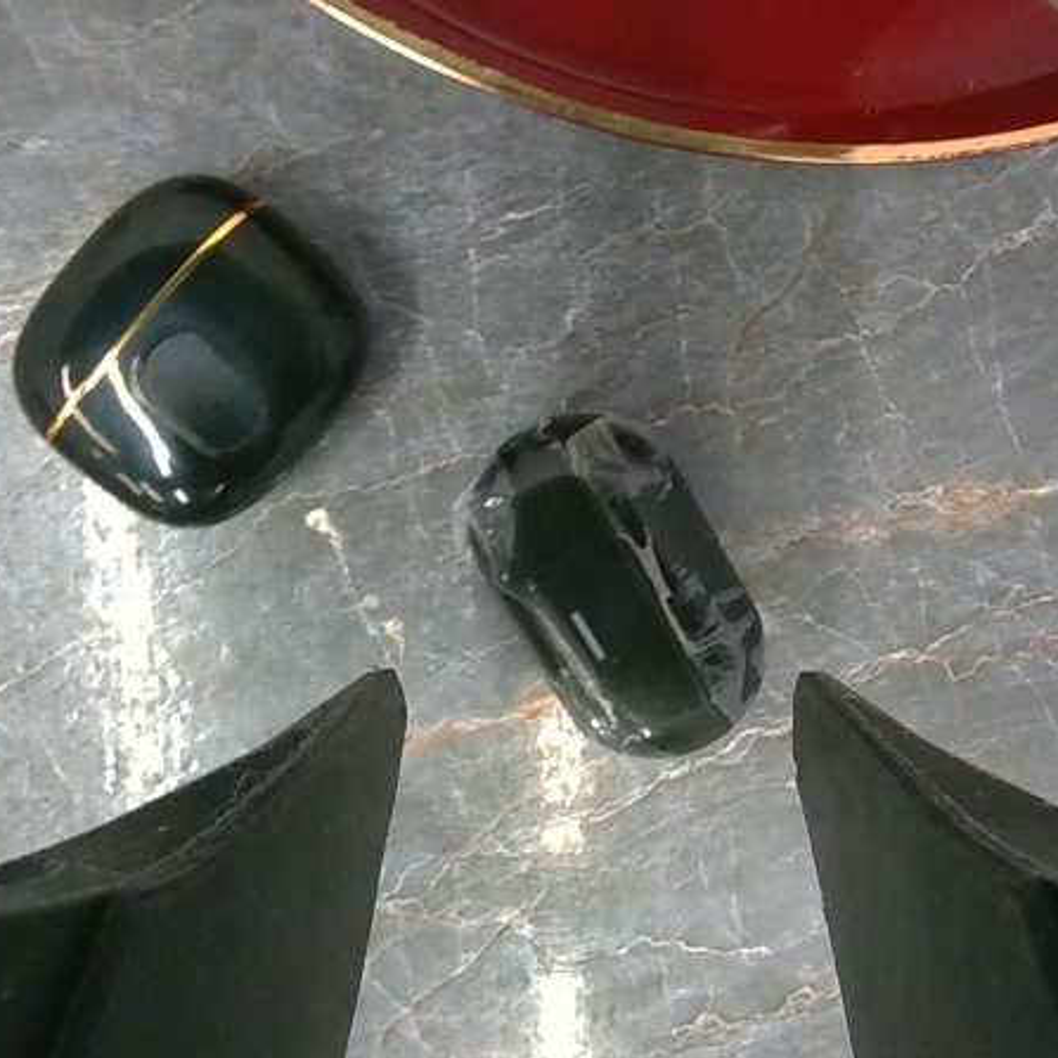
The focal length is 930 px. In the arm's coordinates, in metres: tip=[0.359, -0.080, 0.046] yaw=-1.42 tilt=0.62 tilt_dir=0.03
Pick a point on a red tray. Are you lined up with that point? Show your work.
Red tray: at (789, 81)
Going straight down, the gripper lands at: (591, 673)
Offset right in the image: about 0.034 m
Offset up in the image: about 0.097 m
Image right, in the arm's axes = (cos(yaw), sin(yaw)) = (cos(-1.42), sin(-1.42)) = (0.150, -0.989)
Image up, in the arm's axes = (-sin(yaw), cos(yaw)) = (0.989, 0.150)
Move = offset right * image right + offset up * image up = 0.034 * (0.150, -0.989) + 0.097 * (0.989, 0.150) = (0.101, -0.019) m
Goal = tip + move = (0.359, -0.080) + (0.101, -0.019) = (0.460, -0.099) m
Length of the move = sqrt(0.101^2 + (-0.019)^2) = 0.103 m
Lined up (within 0.02 m)? 0.103 >= 0.02, so no
